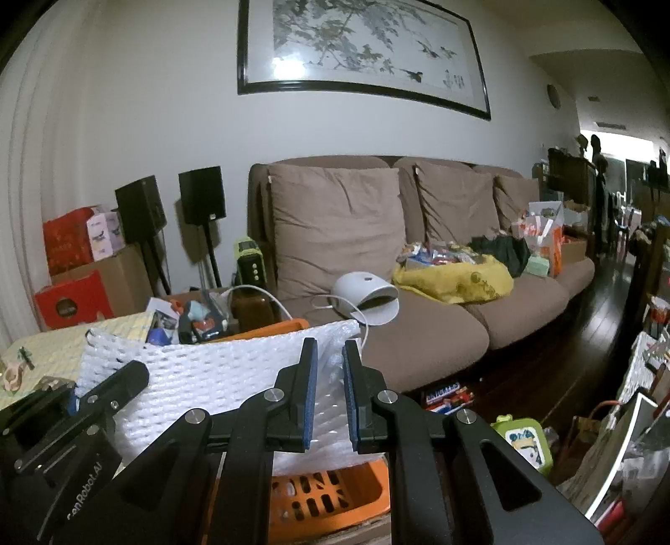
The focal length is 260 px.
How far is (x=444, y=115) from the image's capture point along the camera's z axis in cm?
124.0

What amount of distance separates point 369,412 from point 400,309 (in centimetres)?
68.6

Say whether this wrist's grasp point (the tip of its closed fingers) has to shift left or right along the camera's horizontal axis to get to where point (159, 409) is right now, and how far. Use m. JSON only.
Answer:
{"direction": "left", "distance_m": 0.095}

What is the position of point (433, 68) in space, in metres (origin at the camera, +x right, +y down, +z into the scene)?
(0.658, -1.309, 1.113)

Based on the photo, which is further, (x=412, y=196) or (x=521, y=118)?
(x=521, y=118)

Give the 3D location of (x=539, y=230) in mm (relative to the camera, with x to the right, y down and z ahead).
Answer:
(932, -210, 843)

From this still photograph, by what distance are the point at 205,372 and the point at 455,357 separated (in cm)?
63.9

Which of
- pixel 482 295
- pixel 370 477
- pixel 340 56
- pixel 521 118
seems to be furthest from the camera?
pixel 521 118

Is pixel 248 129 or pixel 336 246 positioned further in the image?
pixel 248 129

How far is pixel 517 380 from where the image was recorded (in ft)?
2.667

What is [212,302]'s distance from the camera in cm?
76.4

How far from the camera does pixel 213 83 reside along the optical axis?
85.9cm

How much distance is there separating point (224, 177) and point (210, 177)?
0.612ft

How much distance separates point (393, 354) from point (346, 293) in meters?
0.214

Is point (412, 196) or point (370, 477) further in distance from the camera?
point (412, 196)

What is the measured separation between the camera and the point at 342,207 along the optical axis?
3.056ft

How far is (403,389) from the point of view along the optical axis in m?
0.556

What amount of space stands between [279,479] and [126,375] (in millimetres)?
223

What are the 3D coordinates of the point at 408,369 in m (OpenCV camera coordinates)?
(0.186, 0.213, 0.553)

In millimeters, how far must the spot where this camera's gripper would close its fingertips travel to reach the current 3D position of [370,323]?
551

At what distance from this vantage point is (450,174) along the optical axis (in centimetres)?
109.6

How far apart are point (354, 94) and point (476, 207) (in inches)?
33.36

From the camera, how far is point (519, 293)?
2.415ft

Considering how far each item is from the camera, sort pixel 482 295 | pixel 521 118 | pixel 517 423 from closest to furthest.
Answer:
pixel 517 423 → pixel 482 295 → pixel 521 118

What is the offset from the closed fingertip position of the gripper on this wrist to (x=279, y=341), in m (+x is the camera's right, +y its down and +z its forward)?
(-0.028, -0.002, 0.007)

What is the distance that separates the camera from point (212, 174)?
875 millimetres

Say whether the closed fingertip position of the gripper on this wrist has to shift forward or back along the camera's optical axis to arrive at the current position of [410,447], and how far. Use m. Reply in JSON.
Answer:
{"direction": "back", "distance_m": 0.076}
